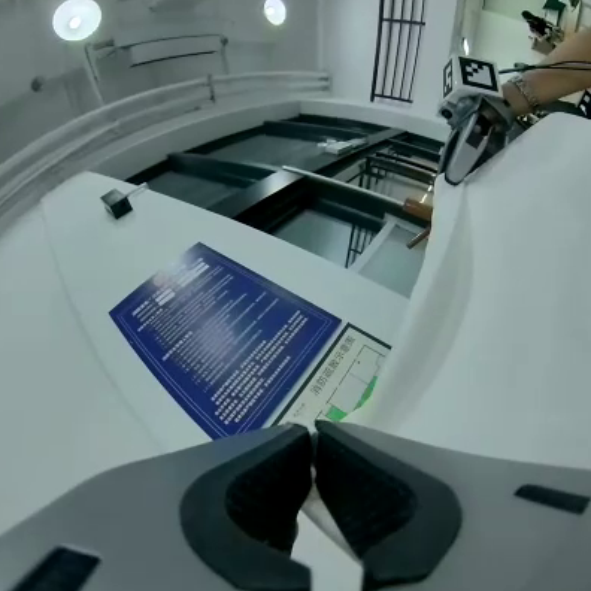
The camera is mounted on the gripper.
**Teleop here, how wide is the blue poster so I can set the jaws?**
295 millimeters

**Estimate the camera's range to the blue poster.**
415 millimeters

